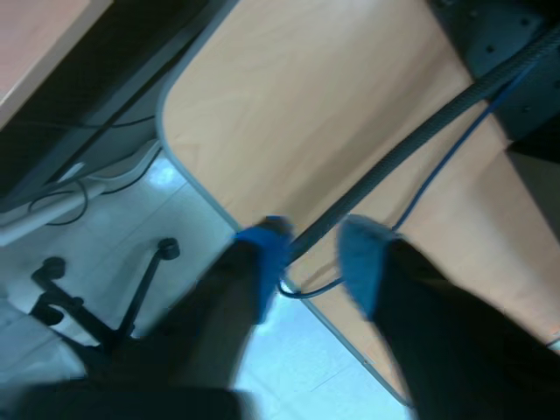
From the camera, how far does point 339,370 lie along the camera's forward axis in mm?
1249

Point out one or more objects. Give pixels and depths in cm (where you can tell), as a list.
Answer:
- grey cable (420,144)
- wooden desk (315,105): 28.5 cm

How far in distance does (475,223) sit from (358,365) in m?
1.069

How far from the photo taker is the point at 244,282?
0.105 metres

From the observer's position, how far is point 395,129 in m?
0.290

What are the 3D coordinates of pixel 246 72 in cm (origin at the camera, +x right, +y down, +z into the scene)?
(-2.9, -11.7, 27.6)

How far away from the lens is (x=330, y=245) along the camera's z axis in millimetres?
326

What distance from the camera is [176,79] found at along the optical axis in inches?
10.94

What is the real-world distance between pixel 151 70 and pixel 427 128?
37.9 centimetres

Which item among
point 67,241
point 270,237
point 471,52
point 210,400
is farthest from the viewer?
point 67,241

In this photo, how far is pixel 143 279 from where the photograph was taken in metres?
1.017

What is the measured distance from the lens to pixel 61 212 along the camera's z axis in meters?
0.806

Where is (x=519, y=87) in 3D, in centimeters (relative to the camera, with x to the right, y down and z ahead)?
(19.0, -10.4, 27.3)

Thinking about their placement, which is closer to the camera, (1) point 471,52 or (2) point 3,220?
(1) point 471,52

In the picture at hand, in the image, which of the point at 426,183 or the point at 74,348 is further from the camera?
the point at 74,348

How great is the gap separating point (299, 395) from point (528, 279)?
1.144m

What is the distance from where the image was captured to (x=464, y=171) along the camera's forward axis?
11.88 inches

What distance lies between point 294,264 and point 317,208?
0.198ft
